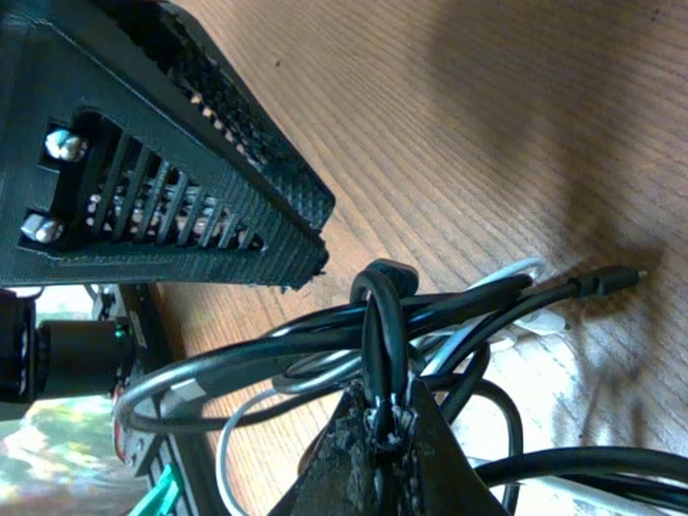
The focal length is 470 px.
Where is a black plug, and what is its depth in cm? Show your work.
Location: (612, 278)
Edge pixels: (577, 289), (642, 270)
Apparent size = sqrt((642 - 577)**2 + (289 - 270)**2) = 68 px
True size ~ 2.2 cm
Distance from the camera = focal length * true size / apparent size = 470 * 2.2 / 68 = 15.2 cm
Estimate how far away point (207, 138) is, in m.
0.103
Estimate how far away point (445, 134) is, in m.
0.215
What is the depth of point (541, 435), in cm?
16.8
